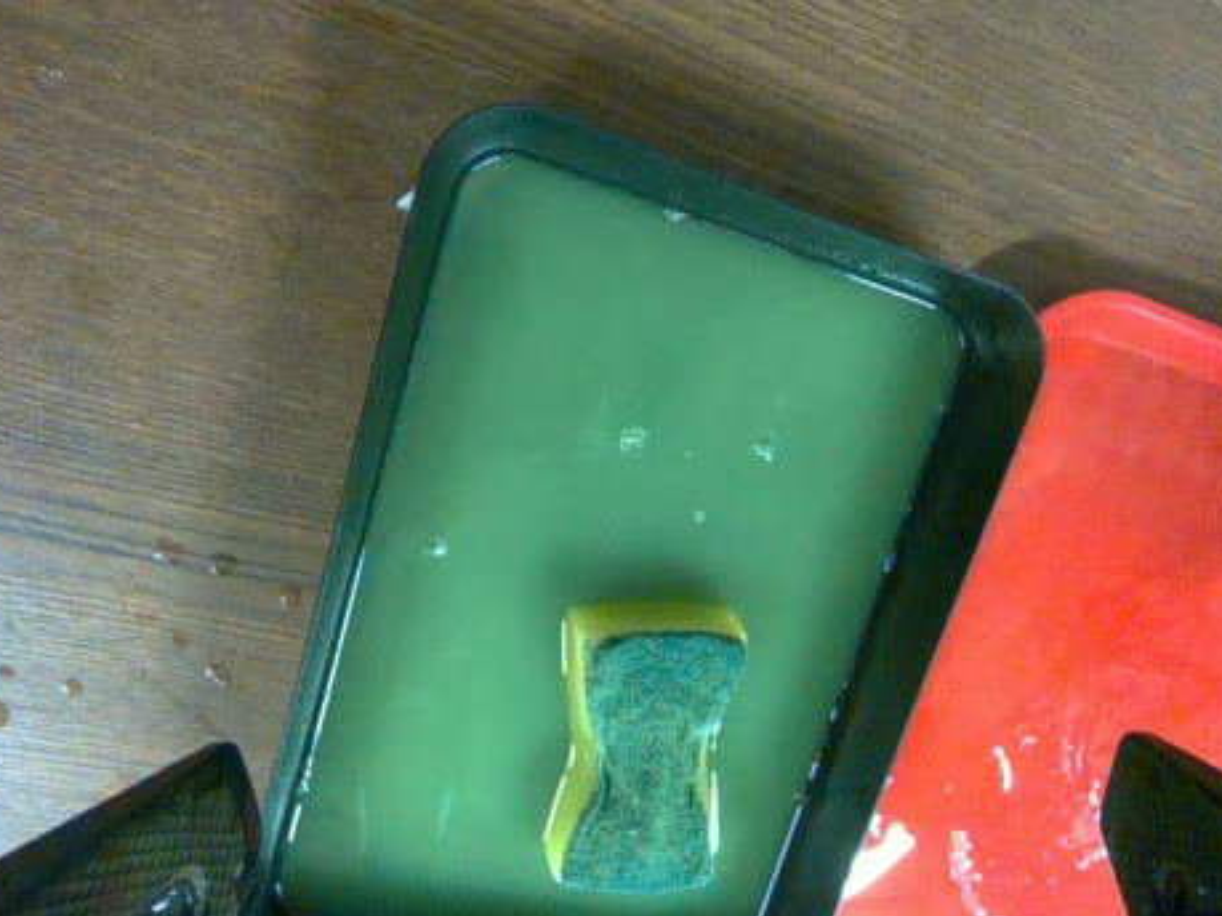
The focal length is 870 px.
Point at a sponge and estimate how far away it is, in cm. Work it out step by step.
Position in the image: (650, 653)
Edges: (634, 893), (657, 604)
Span in pixels = √((657 − 634)² + (893 − 604)²) = 290 px
Physical span ≈ 9.6 cm
Distance = focal length × physical span ÷ span in pixels = 870 × 9.6 ÷ 290 = 28.8 cm
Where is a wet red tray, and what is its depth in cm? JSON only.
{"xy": [1220, 467], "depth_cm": 33.7}
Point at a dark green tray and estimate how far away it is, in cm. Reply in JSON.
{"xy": [528, 131], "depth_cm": 23.3}
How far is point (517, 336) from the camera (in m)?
0.26
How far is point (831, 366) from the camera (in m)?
0.28
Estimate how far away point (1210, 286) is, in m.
0.32
